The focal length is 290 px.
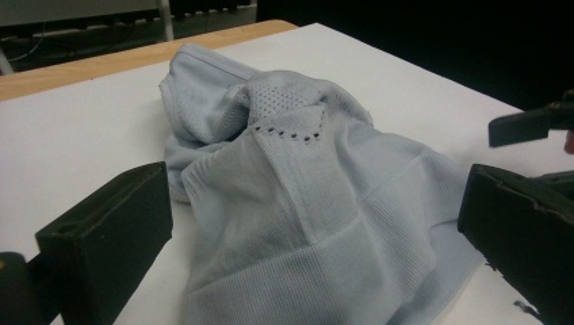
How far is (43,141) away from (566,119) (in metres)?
0.42

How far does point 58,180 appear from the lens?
0.719 feet

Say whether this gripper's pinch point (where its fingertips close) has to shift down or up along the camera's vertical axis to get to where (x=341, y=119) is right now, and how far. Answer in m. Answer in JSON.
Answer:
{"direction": "up", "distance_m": 0.038}

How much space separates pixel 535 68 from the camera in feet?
1.87

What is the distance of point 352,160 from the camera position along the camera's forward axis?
193mm

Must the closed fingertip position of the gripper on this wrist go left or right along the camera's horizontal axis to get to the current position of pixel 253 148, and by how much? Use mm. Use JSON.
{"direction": "left", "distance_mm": 27}

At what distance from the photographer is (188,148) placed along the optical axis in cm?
22.2

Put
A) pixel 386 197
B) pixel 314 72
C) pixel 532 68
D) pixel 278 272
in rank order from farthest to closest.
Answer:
pixel 532 68 → pixel 314 72 → pixel 386 197 → pixel 278 272

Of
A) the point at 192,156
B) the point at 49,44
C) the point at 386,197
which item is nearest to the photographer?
the point at 386,197

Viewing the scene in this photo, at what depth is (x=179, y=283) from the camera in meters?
0.18

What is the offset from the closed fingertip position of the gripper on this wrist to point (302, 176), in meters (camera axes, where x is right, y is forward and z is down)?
(-0.002, 0.030, 0.000)

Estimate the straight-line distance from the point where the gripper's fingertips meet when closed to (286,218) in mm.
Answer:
35

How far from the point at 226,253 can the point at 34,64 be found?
5.988 feet

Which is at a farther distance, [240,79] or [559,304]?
[240,79]

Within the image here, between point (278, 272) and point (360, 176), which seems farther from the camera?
point (360, 176)

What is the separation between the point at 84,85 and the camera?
31.3 centimetres

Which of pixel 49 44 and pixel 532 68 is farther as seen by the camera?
pixel 49 44

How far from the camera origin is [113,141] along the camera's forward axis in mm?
257

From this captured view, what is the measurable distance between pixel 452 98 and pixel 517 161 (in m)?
0.12

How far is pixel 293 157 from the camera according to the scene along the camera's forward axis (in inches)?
5.66

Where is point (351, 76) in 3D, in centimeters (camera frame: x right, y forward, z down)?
(9.2, 41.1, -12.1)

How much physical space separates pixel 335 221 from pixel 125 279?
0.333 ft

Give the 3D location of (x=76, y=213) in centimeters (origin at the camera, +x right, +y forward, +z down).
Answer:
(-4.3, 6.0, 1.1)

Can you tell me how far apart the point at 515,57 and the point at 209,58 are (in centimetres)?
63.1

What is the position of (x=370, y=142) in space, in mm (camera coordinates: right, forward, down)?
(62, 213, -14)

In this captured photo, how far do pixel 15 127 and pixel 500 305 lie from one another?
0.40 m

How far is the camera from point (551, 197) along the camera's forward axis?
0.221ft
